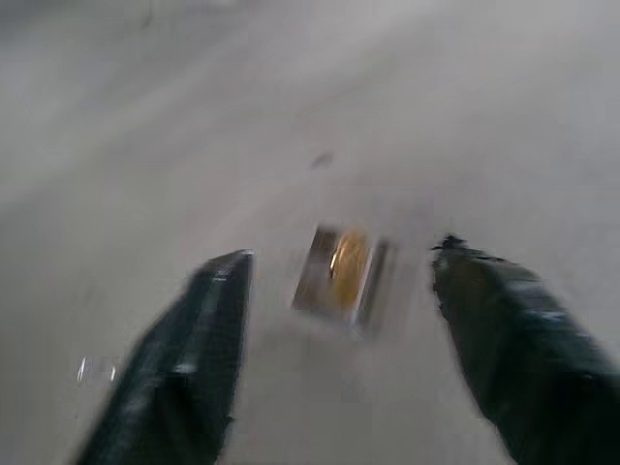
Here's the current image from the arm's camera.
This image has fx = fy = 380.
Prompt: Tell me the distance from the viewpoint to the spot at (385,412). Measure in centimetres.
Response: 10.6 centimetres

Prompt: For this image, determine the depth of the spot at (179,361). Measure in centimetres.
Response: 6.1 centimetres

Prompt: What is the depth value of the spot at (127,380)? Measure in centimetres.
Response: 6.1 centimetres

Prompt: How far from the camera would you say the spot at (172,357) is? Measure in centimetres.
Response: 6.2 centimetres

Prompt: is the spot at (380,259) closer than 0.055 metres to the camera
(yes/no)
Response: no

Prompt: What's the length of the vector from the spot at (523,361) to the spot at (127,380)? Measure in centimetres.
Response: 6.6 centimetres

